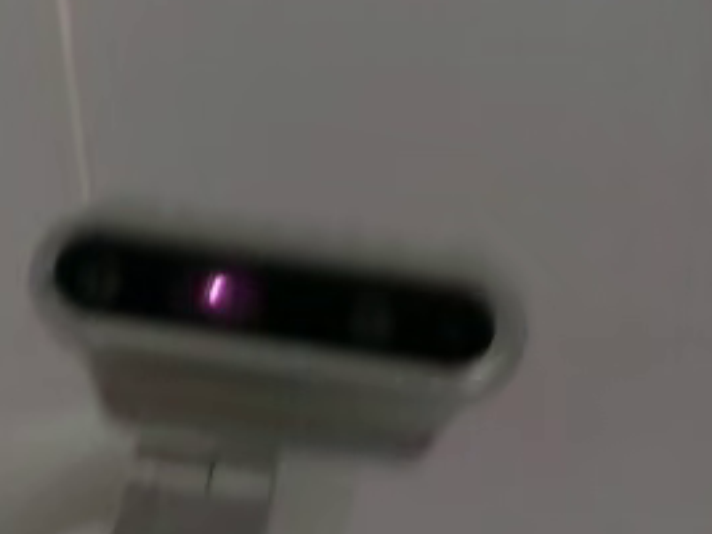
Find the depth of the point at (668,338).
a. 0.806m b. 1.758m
a
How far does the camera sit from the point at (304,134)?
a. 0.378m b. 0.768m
b
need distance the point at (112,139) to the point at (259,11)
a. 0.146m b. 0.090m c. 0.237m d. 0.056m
b
